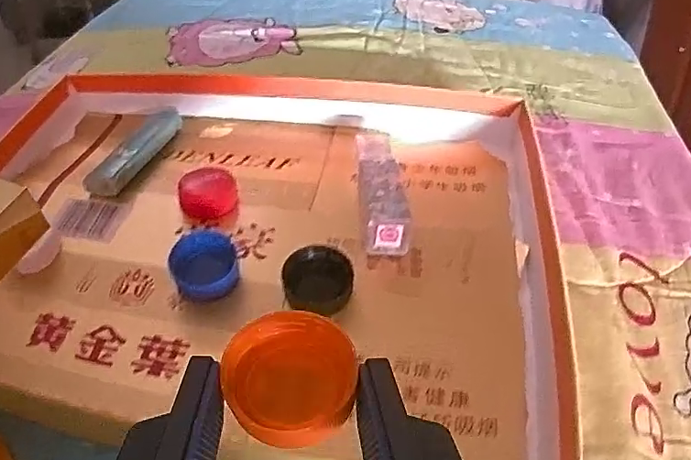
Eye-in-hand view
I'm wondering whether the blue cap is less wide than 2 inches. (yes/no)
yes
camera to the orange round lid located at (286, 370) distance pls
Roughly is fine. Tell me briefly.
In camera coordinates, the orange round lid located at (286, 370) has a depth of 5 inches.
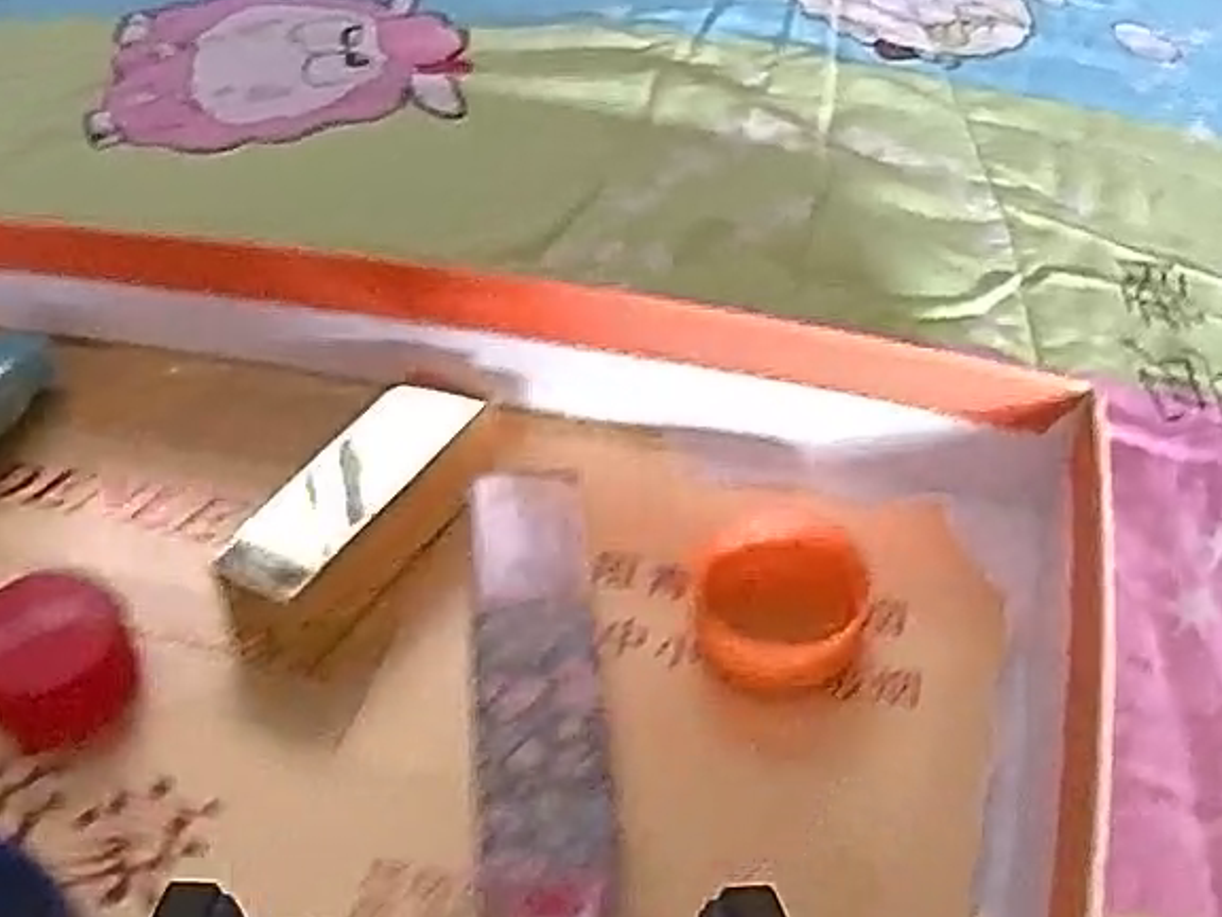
camera to the red cap distance pls
Roughly is fine. Tell me briefly.
In camera coordinates, the red cap has a depth of 8 inches.
